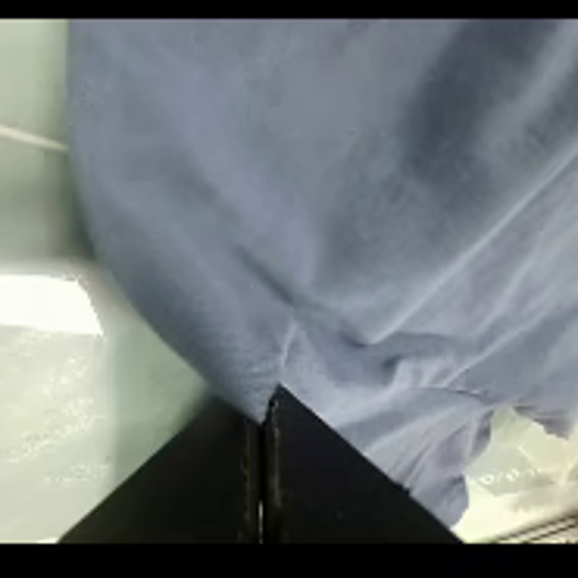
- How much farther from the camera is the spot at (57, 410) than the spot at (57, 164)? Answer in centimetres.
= 4.1
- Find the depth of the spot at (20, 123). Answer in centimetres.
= 13.0
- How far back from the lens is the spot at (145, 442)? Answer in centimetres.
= 21.0
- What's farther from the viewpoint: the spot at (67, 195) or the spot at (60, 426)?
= spot at (60, 426)
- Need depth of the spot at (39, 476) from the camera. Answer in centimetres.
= 19.2
